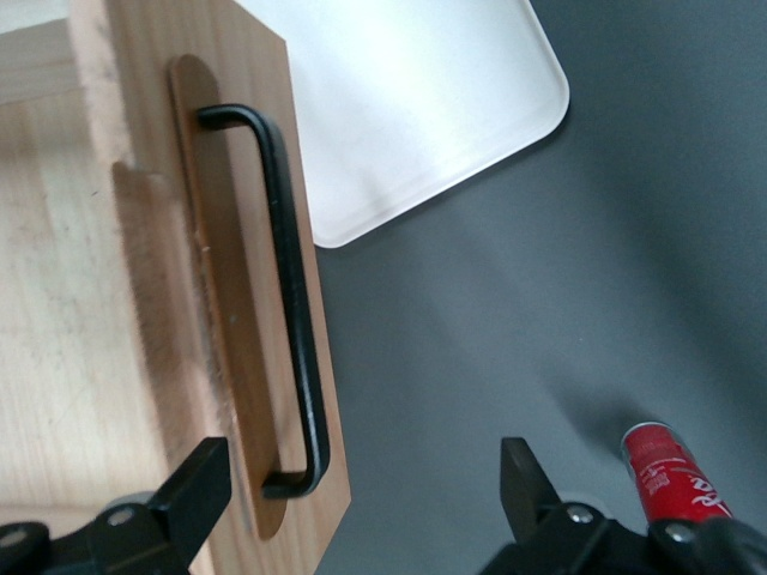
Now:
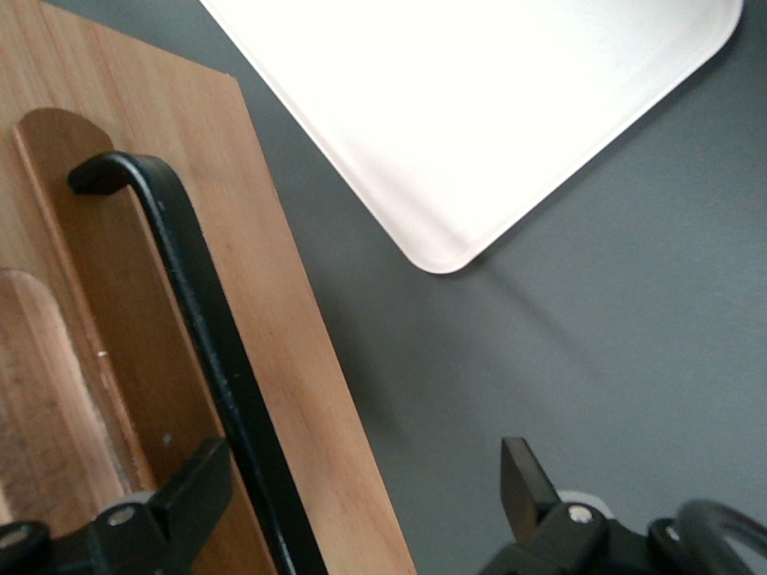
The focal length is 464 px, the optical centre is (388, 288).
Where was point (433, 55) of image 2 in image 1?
[354, 69]
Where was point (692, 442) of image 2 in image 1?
[478, 408]
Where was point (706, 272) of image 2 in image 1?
[511, 289]
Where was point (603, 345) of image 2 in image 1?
[433, 327]
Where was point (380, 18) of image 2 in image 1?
[319, 24]
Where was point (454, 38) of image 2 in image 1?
[374, 62]
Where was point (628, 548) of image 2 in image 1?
on the gripper
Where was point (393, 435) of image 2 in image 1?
hidden
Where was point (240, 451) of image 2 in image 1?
moved
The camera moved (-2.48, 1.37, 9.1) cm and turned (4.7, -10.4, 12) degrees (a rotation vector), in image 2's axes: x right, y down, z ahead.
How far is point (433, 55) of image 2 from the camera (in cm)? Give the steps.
Match in image 1: (354, 69)
Lens distortion: small
Without the rotation = (354, 69) rotated by (-4.7, 10.4, -12) degrees = (398, 117)
Shift in y = 117 - 55 = 62 px
Pixels from centre = 117 - 288 = -171 px
Depth = (focal length · move down - pixels from centre · move ahead) / shift = (464 · 1.37 - (-171) · 9.1) / 62 = (635.68 - (-1556.1)) / 62 = 2191.78 / 62 = 35.4 cm
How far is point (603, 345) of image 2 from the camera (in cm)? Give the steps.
Match in image 1: (433, 327)
Lens distortion: small
Without the rotation = (433, 327) rotated by (-4.7, 10.4, -12) degrees = (533, 348)
Shift in x = 533 - 603 = -70 px
Pixels from centre = 533 - 388 = 145 px
Depth = (focal length · move right - pixels from centre · move ahead) / shift = (464 · (-2.48) - 145 · 9.1) / (-70) = (-1150.72 - 1319.5) / (-70) = -2470.22 / (-70) = 35.3 cm
